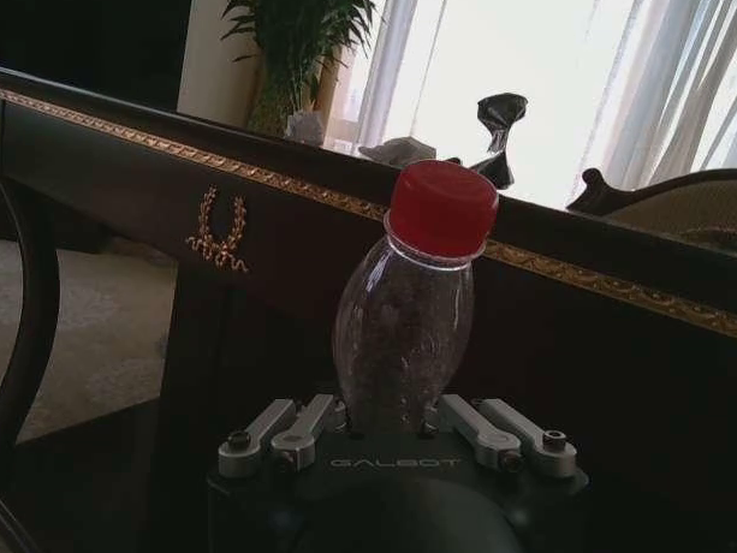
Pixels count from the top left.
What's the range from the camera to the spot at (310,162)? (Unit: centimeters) Roughly 39.5 cm.
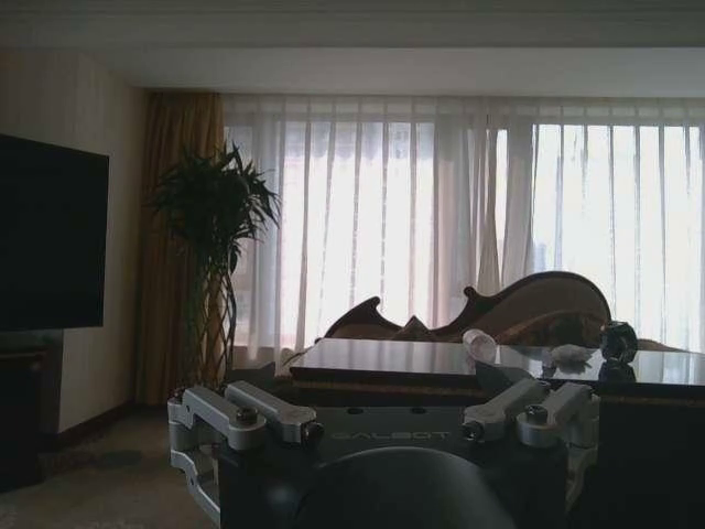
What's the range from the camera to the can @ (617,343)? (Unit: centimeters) Roughly 104.9 cm.
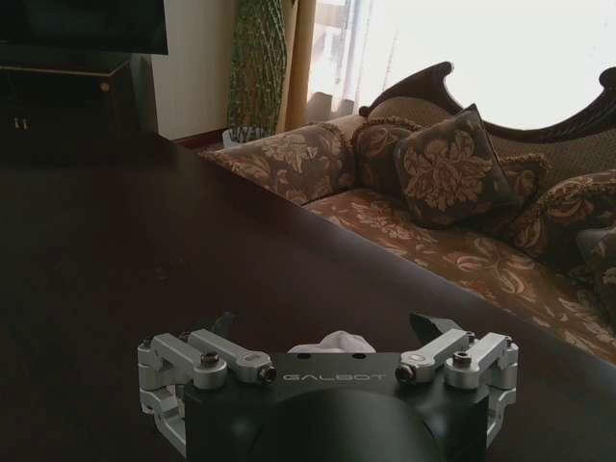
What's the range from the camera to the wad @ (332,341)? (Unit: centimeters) Roughly 33.3 cm.
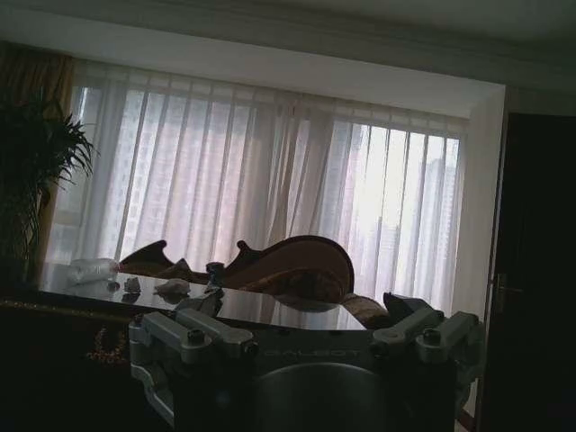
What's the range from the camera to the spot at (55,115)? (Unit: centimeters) Roughly 279.2 cm.
